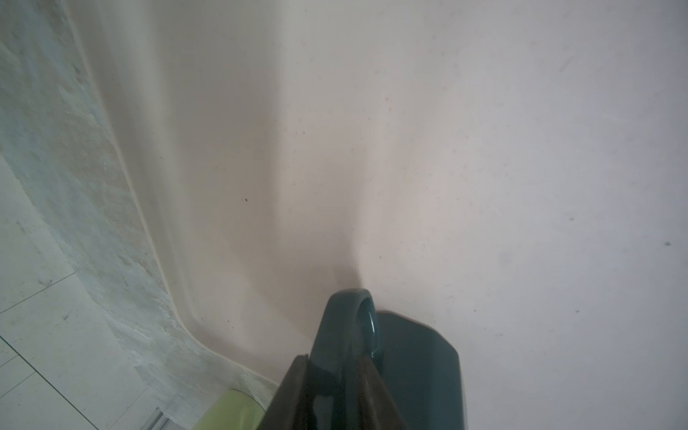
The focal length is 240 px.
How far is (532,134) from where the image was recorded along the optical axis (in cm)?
7.7

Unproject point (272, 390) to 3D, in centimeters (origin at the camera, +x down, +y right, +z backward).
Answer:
(15.7, -6.3, -24.6)

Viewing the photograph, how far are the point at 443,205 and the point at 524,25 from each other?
54mm

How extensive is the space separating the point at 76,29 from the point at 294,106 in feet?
0.38

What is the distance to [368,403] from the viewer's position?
0.223 ft

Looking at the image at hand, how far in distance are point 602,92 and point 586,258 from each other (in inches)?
2.12

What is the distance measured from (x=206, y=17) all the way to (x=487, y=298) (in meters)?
0.16

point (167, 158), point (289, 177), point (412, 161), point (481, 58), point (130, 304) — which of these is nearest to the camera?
point (481, 58)

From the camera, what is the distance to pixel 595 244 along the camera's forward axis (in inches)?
3.36

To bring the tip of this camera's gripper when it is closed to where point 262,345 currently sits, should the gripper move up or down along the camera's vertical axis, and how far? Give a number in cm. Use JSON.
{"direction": "down", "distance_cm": 4.4}

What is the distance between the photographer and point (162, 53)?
106 mm

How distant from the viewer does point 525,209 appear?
87mm

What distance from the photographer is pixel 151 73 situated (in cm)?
11.2

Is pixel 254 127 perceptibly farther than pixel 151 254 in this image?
No

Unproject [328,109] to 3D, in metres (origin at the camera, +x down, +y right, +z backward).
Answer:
(-0.042, -0.002, -0.094)

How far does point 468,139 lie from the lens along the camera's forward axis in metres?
0.08

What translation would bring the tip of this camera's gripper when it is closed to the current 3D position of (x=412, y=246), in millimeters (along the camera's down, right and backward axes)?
(-41, 36, -15)

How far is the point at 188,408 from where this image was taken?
1.321 feet

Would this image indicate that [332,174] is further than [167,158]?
No

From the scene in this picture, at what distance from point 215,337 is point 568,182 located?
0.26 metres

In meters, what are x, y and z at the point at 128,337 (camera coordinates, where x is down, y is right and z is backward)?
(0.140, -0.278, -0.324)

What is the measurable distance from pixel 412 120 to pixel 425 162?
0.01 m

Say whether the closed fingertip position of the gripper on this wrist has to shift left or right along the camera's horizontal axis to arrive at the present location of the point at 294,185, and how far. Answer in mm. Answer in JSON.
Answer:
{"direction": "left", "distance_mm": 19}

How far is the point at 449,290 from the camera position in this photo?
0.12 meters

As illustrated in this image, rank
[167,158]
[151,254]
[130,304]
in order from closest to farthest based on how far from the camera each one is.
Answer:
[167,158], [151,254], [130,304]

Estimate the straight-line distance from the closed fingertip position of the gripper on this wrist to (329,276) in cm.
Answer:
4.8

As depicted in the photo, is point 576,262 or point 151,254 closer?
point 576,262
